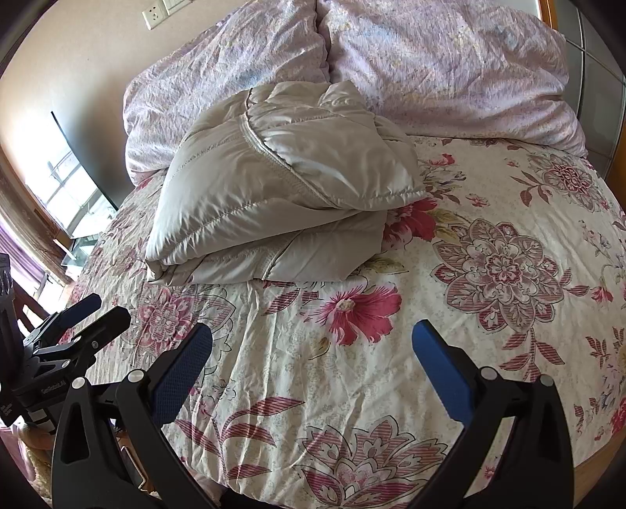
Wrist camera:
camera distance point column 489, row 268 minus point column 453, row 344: 2.7 cm
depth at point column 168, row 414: 6.2 cm
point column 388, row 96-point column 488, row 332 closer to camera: point column 488, row 332
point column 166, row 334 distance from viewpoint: 22.7 cm
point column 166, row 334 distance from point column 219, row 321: 7.7 cm
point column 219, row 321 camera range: 22.2 cm
